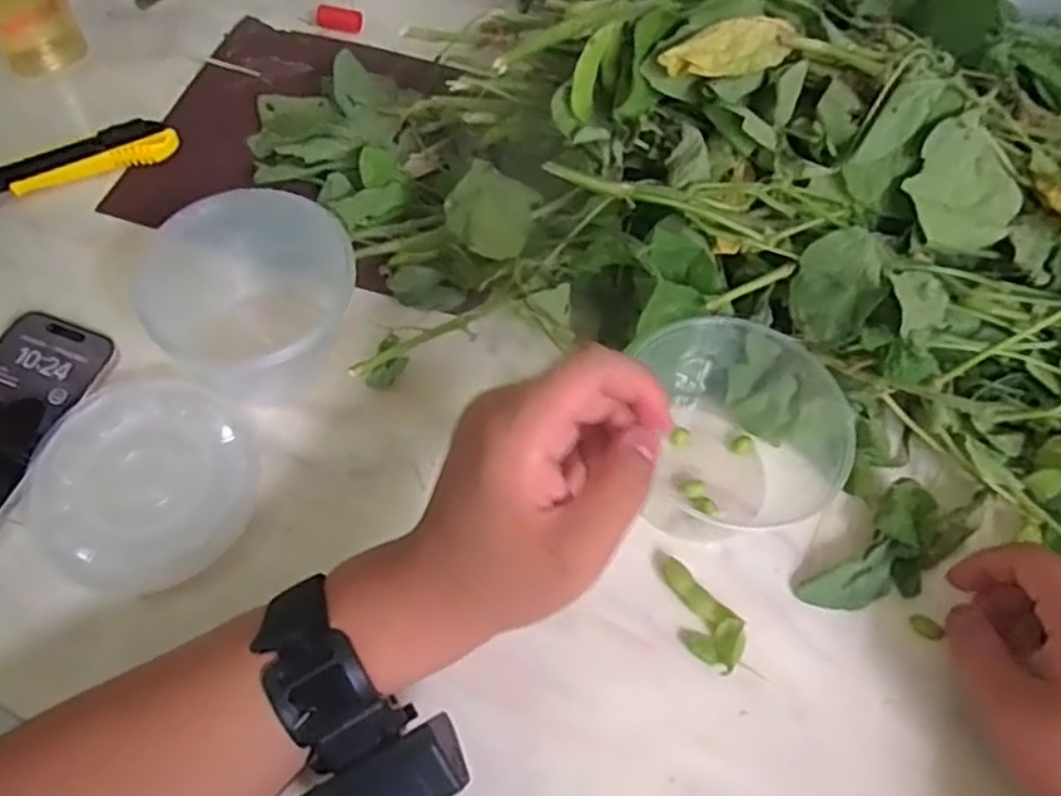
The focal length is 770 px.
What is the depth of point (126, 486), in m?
0.407
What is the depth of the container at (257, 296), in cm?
43.2
